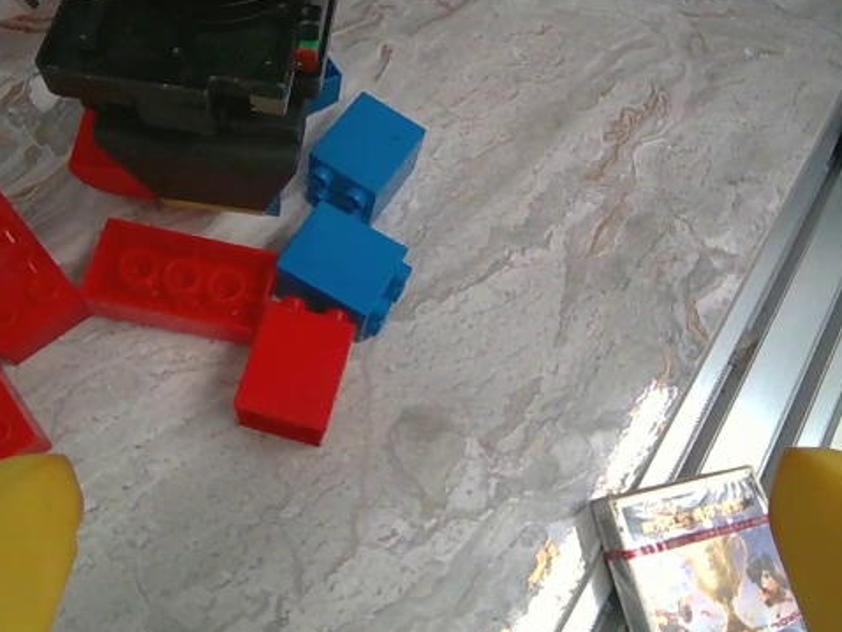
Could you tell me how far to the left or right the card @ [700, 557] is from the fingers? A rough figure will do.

10 cm to the right

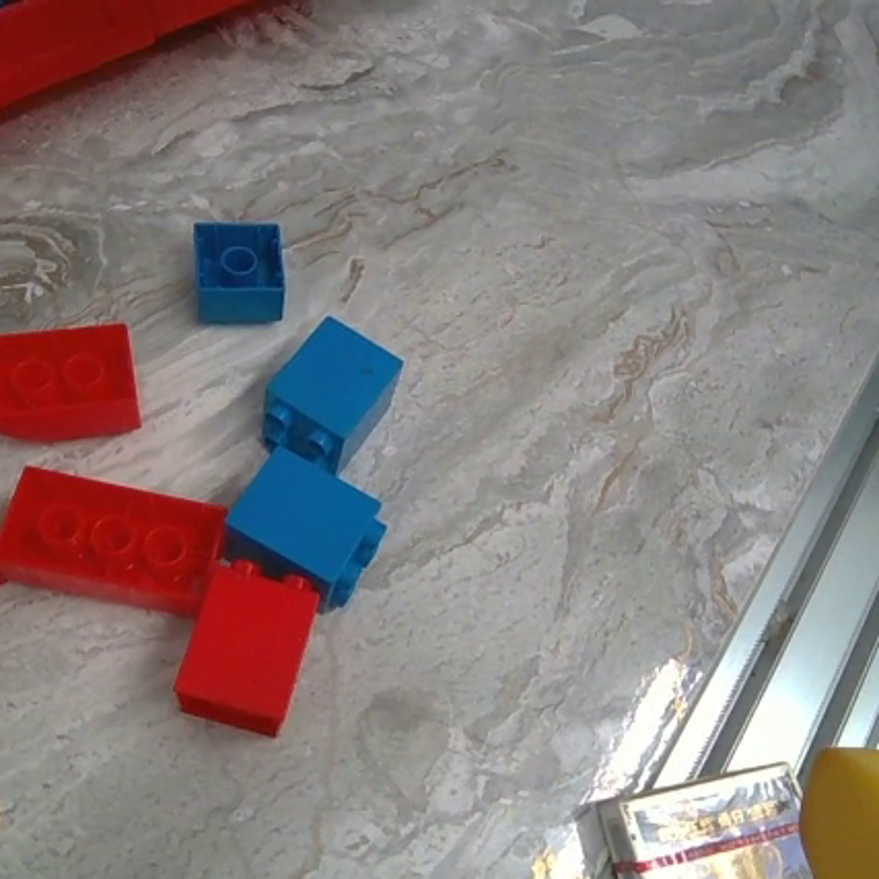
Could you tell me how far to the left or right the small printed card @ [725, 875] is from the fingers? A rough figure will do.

10 cm to the right

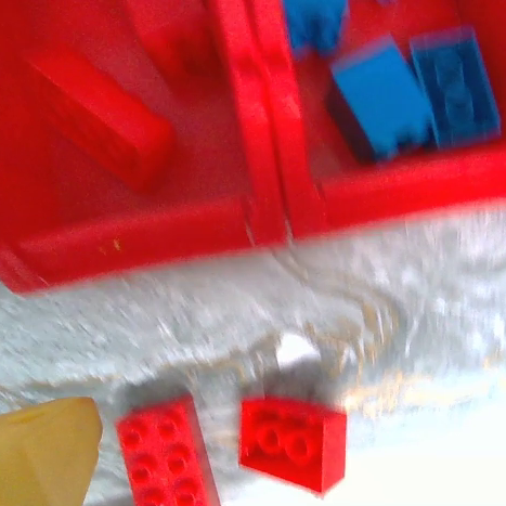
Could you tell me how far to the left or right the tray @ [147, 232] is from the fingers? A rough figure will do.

6 cm to the left

